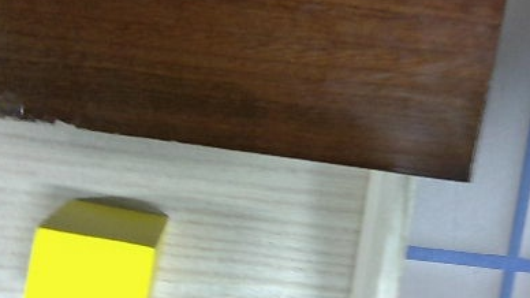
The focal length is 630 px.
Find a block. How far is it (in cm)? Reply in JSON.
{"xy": [96, 248], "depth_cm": 27.2}
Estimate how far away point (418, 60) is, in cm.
22.8
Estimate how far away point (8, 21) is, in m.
0.21
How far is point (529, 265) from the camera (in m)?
0.47
